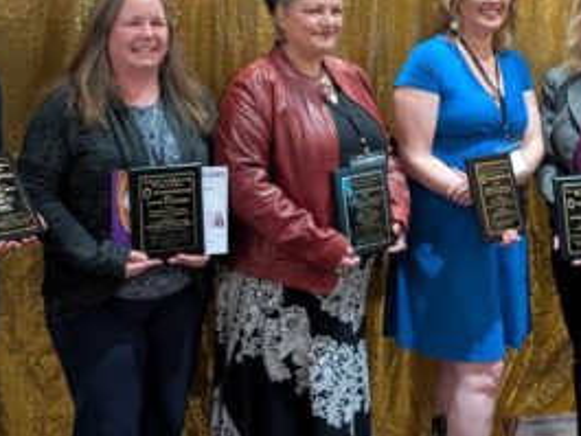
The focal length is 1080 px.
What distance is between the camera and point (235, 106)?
257cm

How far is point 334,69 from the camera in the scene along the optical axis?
8.75ft

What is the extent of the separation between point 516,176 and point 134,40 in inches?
39.7

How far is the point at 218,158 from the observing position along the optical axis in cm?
259

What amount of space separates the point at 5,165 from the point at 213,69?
0.75 m

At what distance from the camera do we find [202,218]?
2.49 metres

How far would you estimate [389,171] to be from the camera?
2662 millimetres

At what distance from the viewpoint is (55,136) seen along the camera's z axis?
2.49 m

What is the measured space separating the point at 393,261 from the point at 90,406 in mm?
849

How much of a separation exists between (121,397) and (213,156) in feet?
1.98

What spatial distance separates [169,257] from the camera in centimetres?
250

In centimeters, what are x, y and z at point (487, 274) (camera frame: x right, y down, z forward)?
(50, 14, 276)

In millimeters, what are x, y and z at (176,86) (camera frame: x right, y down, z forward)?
(-272, -316, 2591)

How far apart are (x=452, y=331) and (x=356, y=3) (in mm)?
921

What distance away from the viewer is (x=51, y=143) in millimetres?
2490

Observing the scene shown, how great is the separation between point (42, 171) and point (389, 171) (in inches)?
32.4

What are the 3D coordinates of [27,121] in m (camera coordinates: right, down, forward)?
(-0.67, -0.25, 2.79)

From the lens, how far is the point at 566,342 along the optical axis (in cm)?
332
